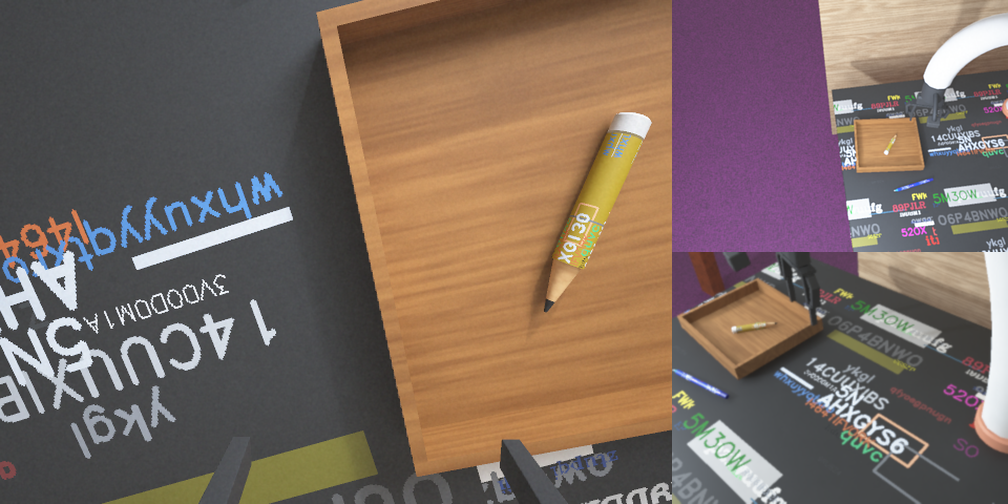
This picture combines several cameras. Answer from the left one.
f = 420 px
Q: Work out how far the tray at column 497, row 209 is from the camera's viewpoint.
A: 183 mm
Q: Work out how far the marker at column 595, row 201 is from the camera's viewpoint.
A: 170 mm
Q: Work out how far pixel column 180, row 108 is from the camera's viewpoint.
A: 182 mm
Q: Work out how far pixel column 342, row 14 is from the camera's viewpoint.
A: 149 mm
